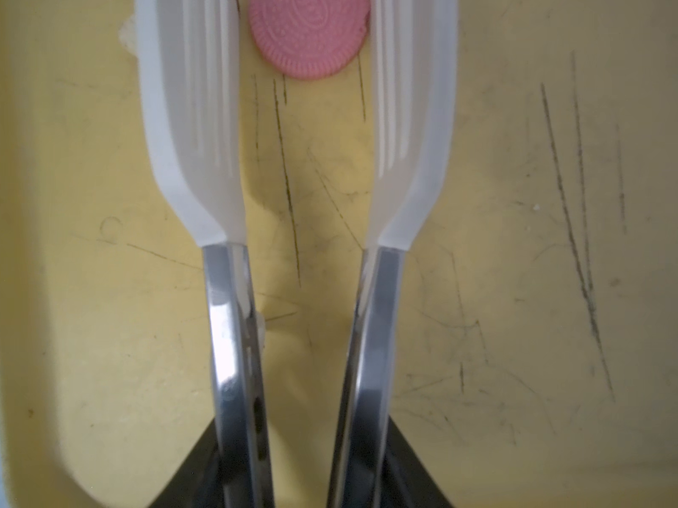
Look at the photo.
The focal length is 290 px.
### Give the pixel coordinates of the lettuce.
No lettuce in view, so I can't say.

### Tell me the distance from the viewpoint to the pink cookie.
10 centimeters

